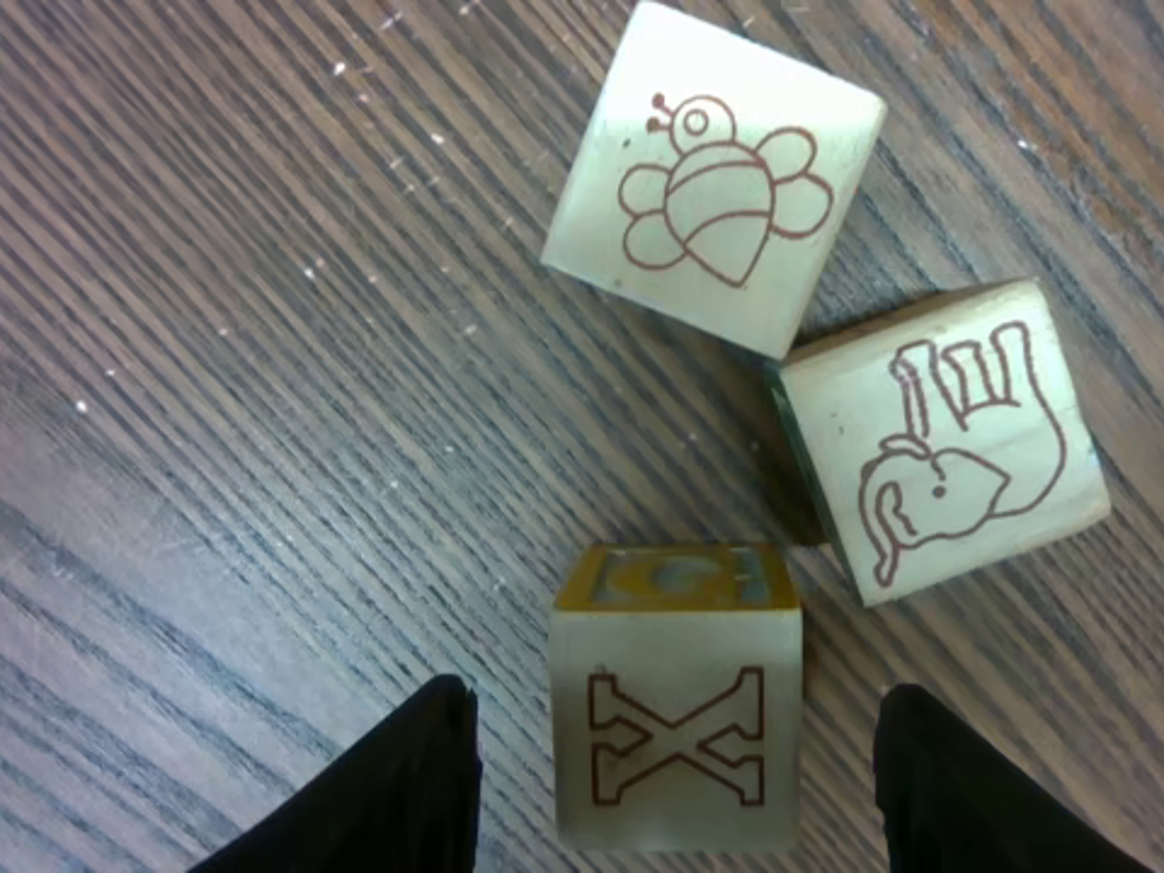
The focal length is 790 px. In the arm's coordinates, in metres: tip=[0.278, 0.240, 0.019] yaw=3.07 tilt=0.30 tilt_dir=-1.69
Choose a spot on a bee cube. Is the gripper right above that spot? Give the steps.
Bee cube: at (728, 144)
Going straight down, the gripper lands at: (694, 721)
Offset right in the image ≈ 0.003 m
Offset up in the image ≈ 0.066 m
Image right, in the arm's axes = (cos(yaw), sin(yaw)) = (cos(3.07), sin(3.07)) = (-0.997, 0.072)
Image up, in the arm's axes = (-sin(yaw), cos(yaw)) = (-0.072, -0.997)
Move = offset right × image right + offset up × image up = 0.003 × (-0.997, 0.072) + 0.066 × (-0.072, -0.997) = (-0.008, -0.066) m
New position = tip + move = (0.278, 0.240) + (-0.008, -0.066) = (0.270, 0.174) m
Distance to move = √((-0.008)² + (-0.066)²) = 0.066 m
Lined up (within 0.02 m)? 0.066 ≥ 0.02, so no
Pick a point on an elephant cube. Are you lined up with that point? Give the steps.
Elephant cube: at (927, 398)
Going straight down, the gripper lands at: (694, 721)
Offset right in the image ≈ 0.025 m
Offset up in the image ≈ 0.039 m
Image right, in the arm's axes = (cos(yaw), sin(yaw)) = (cos(3.07), sin(3.07)) = (-0.997, 0.072)
Image up, in the arm's axes = (-sin(yaw), cos(yaw)) = (-0.072, -0.997)
Move = offset right × image right + offset up × image up = 0.025 × (-0.997, 0.072) + 0.039 × (-0.072, -0.997) = (-0.028, -0.037) m
New position = tip + move = (0.278, 0.240) + (-0.028, -0.037) = (0.250, 0.203) m
Distance to move = √((-0.028)² + (-0.037)²) = 0.046 m
Lined up (within 0.02 m)? 0.046 ≥ 0.02, so no
